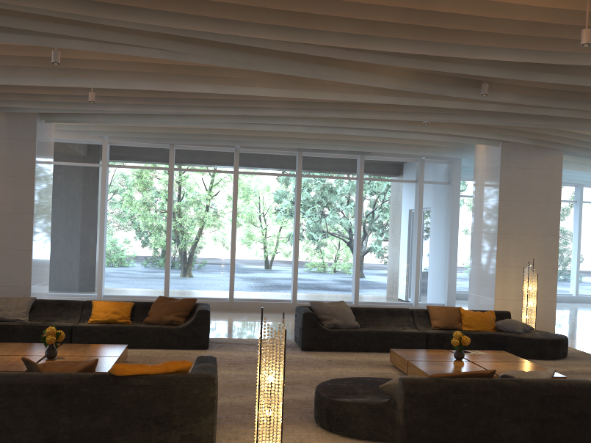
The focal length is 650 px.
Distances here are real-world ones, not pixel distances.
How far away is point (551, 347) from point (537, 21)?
5.15 meters

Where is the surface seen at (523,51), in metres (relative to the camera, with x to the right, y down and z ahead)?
(2.25, -1.67, 6.45)

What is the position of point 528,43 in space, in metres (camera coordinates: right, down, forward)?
(2.24, -1.71, 6.30)

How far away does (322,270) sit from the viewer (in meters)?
14.5

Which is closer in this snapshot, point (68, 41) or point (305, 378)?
point (68, 41)

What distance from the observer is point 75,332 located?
8.96 meters

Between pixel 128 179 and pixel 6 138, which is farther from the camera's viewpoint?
pixel 128 179

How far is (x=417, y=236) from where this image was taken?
47.7 feet

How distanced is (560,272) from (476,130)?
33.0 ft

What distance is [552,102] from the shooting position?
8.42 metres

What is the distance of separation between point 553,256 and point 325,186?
498cm

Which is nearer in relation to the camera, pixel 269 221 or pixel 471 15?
pixel 471 15

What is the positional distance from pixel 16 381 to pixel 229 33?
3441 millimetres

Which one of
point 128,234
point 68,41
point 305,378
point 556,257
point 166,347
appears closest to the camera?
point 68,41

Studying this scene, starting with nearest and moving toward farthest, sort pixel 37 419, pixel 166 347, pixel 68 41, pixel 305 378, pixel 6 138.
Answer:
pixel 37 419 < pixel 68 41 < pixel 305 378 < pixel 166 347 < pixel 6 138

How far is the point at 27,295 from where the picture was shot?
1112cm

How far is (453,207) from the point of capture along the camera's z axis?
14.7 meters

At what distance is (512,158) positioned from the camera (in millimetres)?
12270

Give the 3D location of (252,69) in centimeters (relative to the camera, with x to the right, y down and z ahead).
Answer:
(-47, -167, 722)

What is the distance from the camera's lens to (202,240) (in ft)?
46.4

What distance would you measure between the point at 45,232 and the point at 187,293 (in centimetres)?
338

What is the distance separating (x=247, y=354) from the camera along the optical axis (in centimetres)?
898

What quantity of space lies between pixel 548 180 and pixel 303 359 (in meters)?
6.47
